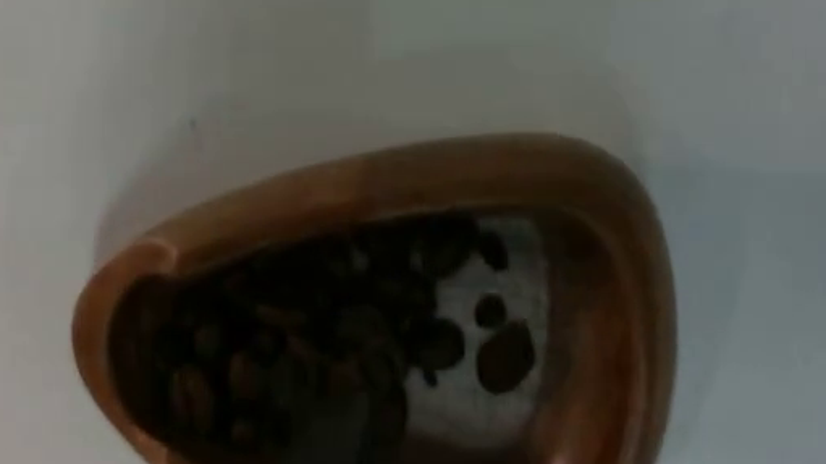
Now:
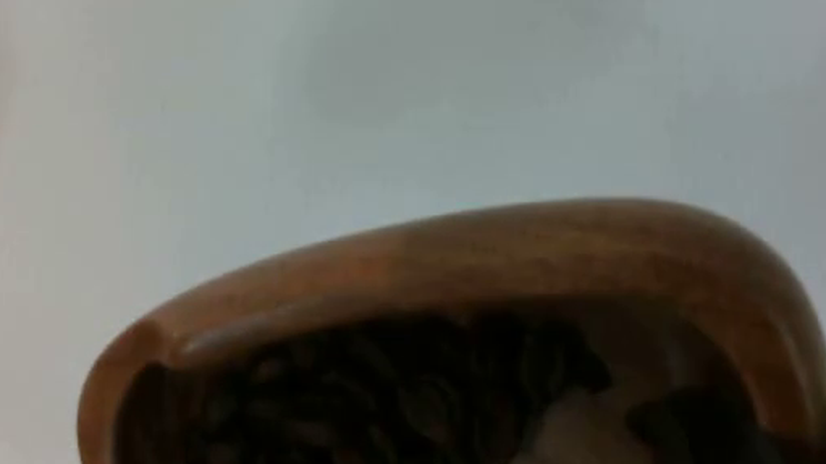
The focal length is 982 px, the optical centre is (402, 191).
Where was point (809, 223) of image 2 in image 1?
out of view
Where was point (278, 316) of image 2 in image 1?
moved
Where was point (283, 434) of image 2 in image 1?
moved
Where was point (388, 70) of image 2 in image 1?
[638, 41]
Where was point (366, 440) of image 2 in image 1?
moved
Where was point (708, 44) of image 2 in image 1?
out of view
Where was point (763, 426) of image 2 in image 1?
on the gripper
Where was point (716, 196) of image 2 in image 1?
out of view
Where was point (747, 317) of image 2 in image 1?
on the gripper
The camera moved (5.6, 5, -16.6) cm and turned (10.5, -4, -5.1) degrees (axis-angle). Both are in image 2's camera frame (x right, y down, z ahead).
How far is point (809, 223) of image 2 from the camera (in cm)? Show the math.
Same point in image 1: out of view, so can't triangulate
Depth ~ 31.5 cm
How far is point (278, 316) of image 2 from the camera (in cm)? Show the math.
Same point in image 1: it moved, so can't triangulate
Depth ~ 11.6 cm
